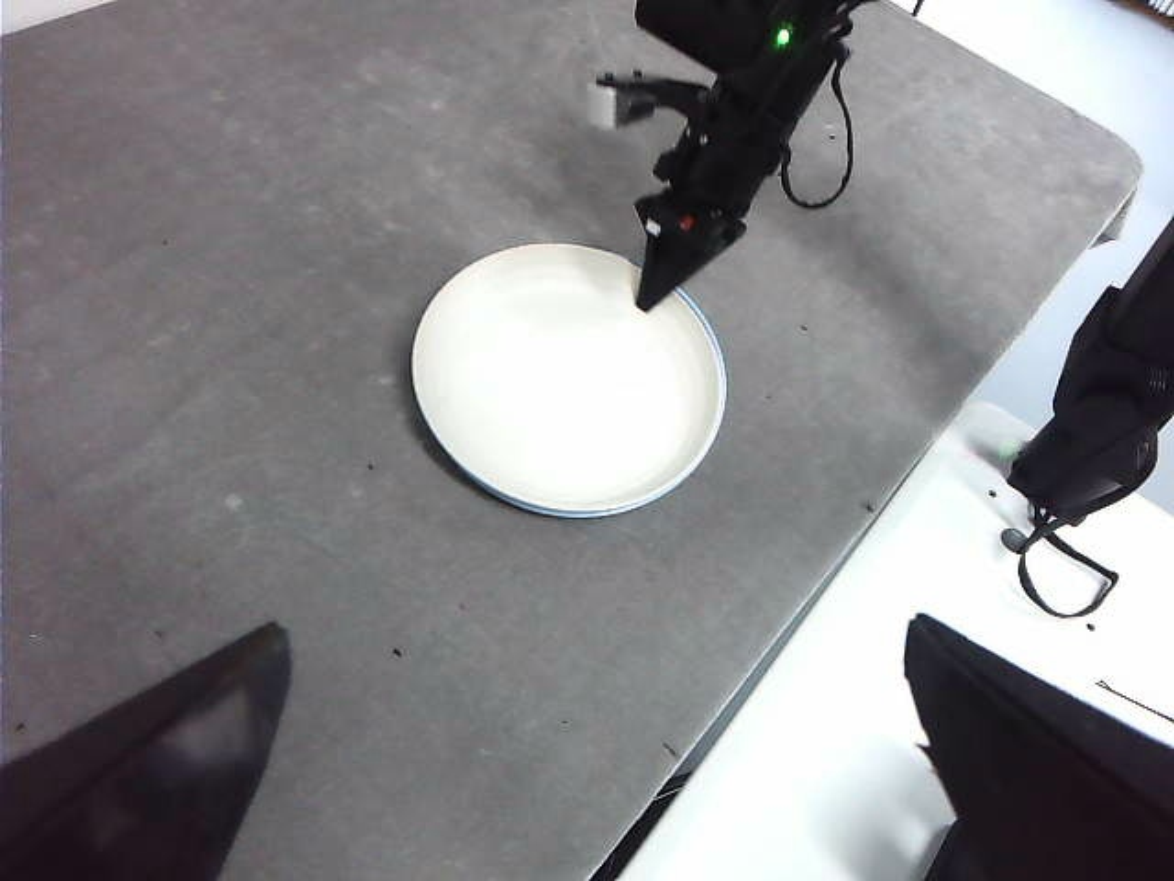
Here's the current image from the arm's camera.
From the viewpoint of this photo, the white plate is 22.3 inches away.
Measured across, the white plate comes to 8.4 inches.
